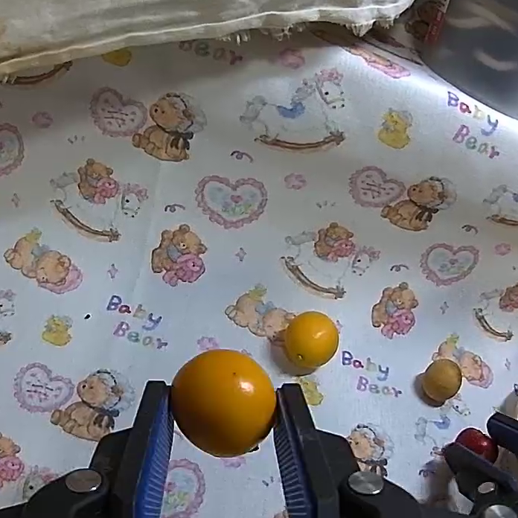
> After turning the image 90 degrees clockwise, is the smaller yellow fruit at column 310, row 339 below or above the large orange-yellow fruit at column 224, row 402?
below
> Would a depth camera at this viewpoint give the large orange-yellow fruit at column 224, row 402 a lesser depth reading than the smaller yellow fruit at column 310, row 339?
yes
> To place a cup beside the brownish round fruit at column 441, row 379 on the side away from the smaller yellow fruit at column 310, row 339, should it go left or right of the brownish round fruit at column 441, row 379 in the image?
right
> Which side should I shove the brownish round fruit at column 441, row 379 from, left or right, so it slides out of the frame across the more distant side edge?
right
